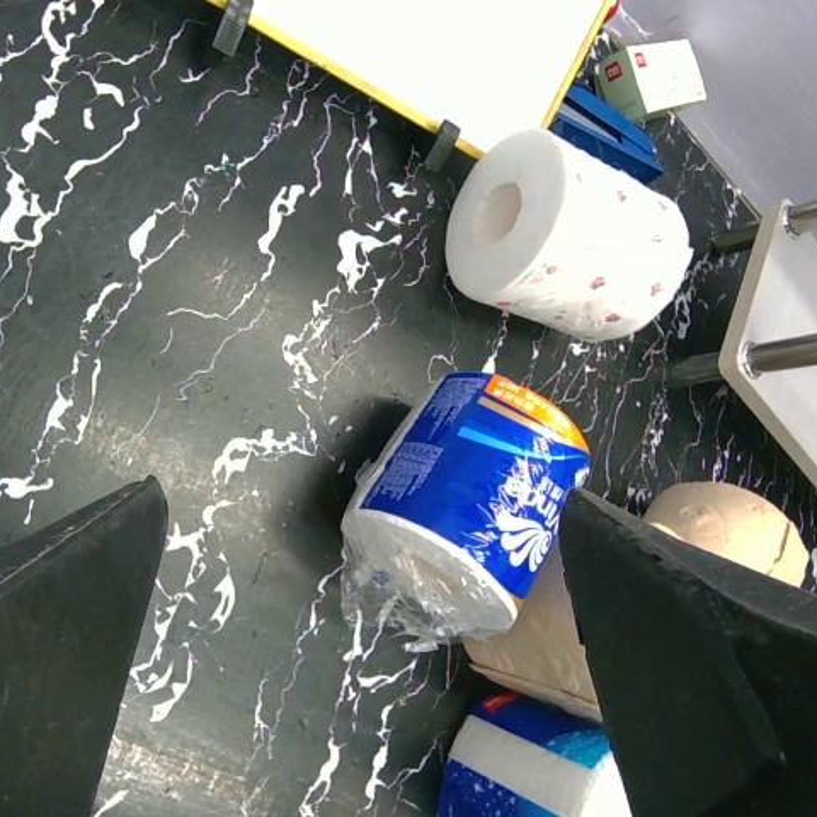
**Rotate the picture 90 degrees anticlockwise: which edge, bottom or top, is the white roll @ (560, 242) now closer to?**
top

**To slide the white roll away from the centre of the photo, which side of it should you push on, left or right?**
left

